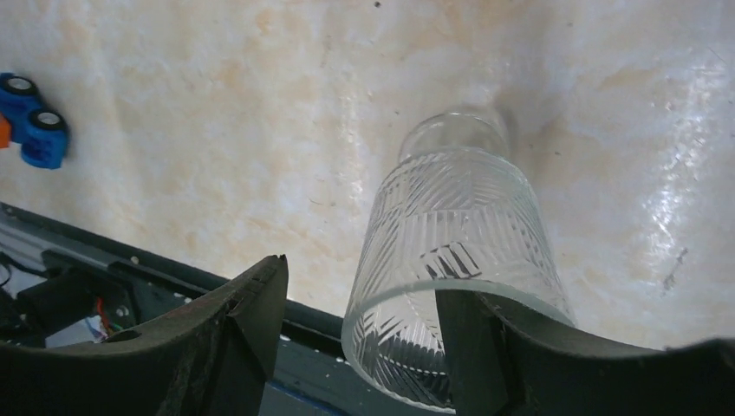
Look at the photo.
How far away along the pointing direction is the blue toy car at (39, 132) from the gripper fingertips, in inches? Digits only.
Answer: 8.4
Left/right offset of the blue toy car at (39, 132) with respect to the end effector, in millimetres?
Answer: left by 317
